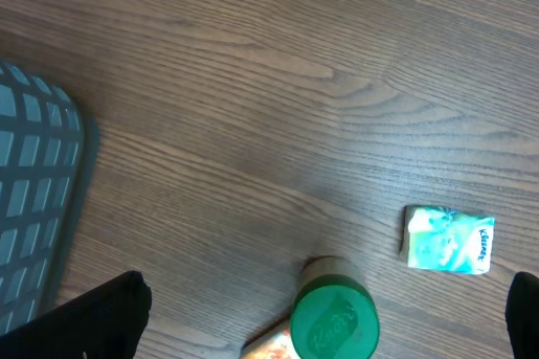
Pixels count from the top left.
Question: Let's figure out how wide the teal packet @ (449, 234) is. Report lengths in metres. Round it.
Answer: About 0.05 m across.

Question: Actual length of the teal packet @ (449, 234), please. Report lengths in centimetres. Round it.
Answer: Maybe 7 cm.

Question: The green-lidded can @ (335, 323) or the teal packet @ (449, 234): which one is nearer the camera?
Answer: I'd say the green-lidded can.

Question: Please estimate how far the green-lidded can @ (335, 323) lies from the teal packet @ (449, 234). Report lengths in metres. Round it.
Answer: approx 0.13 m

